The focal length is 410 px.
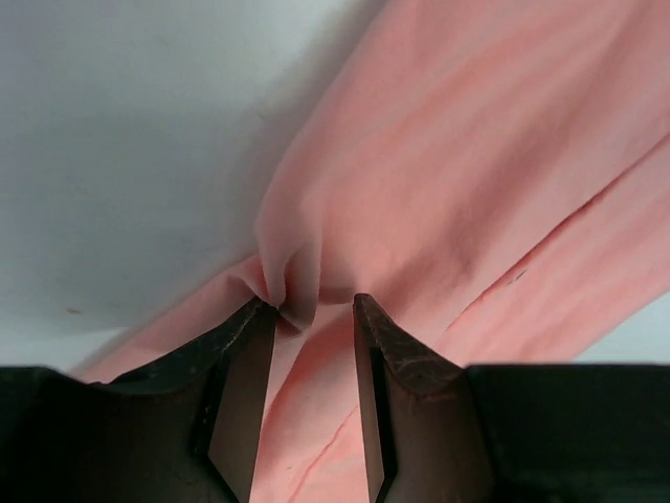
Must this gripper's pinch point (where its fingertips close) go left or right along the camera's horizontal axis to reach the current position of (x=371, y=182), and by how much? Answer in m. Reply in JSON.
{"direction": "right", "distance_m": 0.019}

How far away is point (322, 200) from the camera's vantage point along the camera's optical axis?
127 millimetres

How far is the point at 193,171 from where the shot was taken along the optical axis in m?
0.11

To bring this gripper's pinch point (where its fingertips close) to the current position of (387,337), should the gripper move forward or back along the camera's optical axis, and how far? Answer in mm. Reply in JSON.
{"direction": "back", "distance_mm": 51}

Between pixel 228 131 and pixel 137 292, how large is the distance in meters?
0.06

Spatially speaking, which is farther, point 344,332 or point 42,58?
point 344,332

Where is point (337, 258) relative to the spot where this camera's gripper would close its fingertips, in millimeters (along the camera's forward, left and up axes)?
(-9, -9, 16)

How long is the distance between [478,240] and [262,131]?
9.0 centimetres

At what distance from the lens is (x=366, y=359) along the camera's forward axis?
95 mm

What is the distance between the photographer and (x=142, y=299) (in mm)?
136

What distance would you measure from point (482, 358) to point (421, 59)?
135 millimetres

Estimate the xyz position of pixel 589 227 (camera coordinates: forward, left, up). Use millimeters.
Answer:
(170, -110, 12)

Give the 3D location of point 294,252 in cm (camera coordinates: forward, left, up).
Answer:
(13.4, 1.0, 0.1)

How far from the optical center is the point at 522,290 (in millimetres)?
176

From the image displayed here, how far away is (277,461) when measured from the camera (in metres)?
0.19

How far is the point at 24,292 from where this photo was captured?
0.12 meters

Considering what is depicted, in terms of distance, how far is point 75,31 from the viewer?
8.9 centimetres

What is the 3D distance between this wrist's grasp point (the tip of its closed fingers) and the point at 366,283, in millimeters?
21

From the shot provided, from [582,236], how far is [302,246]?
4.78 inches

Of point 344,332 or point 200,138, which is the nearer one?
point 200,138

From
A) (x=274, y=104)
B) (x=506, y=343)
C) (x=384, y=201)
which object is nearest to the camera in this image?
(x=274, y=104)

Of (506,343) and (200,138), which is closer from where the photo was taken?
(200,138)

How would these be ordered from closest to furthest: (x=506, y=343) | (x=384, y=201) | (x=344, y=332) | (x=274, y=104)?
(x=274, y=104) → (x=384, y=201) → (x=344, y=332) → (x=506, y=343)

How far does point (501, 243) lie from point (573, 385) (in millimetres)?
132

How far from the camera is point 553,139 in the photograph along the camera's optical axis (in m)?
0.14

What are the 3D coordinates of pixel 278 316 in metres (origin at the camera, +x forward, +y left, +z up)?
(0.153, 0.018, -0.023)

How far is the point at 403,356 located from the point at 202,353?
4.3 centimetres
